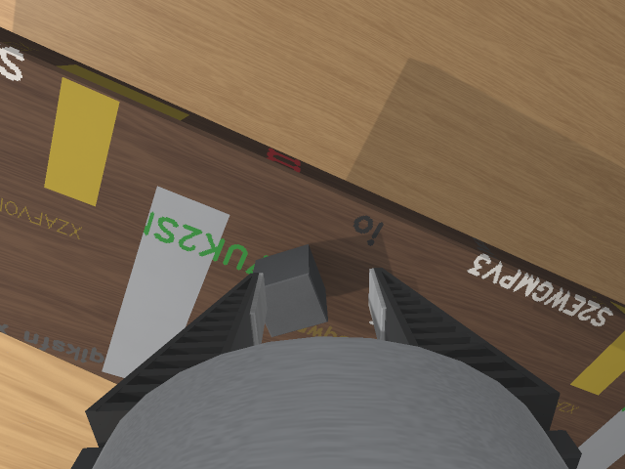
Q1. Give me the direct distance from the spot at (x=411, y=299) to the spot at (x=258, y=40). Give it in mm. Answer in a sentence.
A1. I get 830 millimeters.

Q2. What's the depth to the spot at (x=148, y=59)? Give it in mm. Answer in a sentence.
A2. It's 824 millimeters away.

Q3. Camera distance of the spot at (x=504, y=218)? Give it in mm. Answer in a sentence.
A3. I'd say 1004 millimeters.

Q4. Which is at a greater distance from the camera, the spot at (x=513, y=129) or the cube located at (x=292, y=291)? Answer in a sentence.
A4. The spot at (x=513, y=129) is more distant.

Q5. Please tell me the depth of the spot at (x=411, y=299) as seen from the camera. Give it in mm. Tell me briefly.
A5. Somewhere near 116 millimeters.

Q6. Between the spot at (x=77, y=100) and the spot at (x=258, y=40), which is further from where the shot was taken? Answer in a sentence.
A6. The spot at (x=258, y=40) is the more distant one.

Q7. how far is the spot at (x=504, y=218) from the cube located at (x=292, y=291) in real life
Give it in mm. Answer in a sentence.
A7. My estimate is 954 millimeters.

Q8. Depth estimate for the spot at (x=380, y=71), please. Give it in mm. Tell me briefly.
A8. Maybe 843 millimeters.

